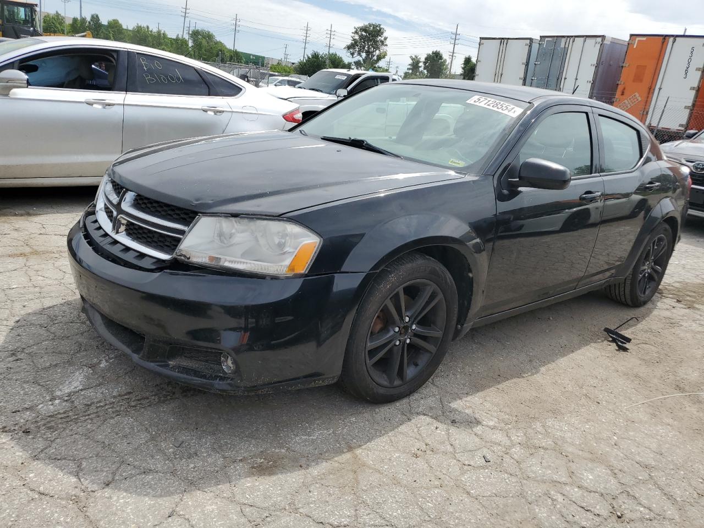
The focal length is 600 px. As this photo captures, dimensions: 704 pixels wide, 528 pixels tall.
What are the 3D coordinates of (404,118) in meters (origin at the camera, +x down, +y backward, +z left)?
(-0.88, -3.62, -0.32)

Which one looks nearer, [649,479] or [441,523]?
[441,523]

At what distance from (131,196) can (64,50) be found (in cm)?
342

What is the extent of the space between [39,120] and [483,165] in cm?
400

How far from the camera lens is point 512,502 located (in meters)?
2.36

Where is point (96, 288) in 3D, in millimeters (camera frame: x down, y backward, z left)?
(105, -2553, 1095)

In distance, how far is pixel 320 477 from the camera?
7.70ft

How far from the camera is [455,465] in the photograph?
2.53 meters

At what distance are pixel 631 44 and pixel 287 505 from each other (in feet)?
66.9

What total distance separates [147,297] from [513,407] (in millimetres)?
1899

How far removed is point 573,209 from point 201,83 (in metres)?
4.24

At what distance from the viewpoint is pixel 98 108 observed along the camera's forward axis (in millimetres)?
5484

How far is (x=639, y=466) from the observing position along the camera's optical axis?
2.71m

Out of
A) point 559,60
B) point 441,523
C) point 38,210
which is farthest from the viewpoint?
point 559,60

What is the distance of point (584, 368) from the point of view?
3.68 m

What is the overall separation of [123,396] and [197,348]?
58 centimetres

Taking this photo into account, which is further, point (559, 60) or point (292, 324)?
point (559, 60)

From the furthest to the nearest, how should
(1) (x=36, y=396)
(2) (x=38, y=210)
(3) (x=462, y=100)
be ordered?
1. (2) (x=38, y=210)
2. (3) (x=462, y=100)
3. (1) (x=36, y=396)

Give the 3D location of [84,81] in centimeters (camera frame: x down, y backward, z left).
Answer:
(-169, -549, 247)

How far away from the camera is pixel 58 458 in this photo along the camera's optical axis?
7.35 ft

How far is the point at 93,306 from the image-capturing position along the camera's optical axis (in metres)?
2.67

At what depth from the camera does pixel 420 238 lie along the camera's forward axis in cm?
266

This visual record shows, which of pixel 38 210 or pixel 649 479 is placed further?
pixel 38 210
